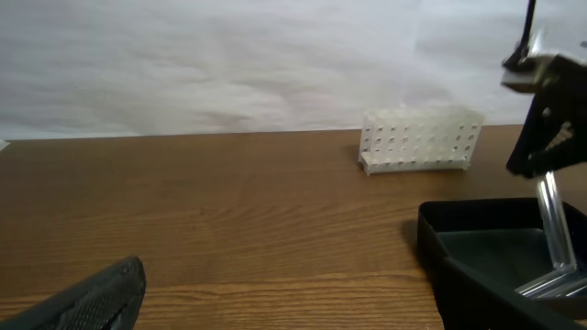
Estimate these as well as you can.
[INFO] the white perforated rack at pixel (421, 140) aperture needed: 0.101 metres.
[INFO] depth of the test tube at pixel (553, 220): 0.269 metres.
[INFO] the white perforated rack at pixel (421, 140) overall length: 0.183 metres.
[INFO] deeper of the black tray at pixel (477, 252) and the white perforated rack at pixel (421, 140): The white perforated rack.
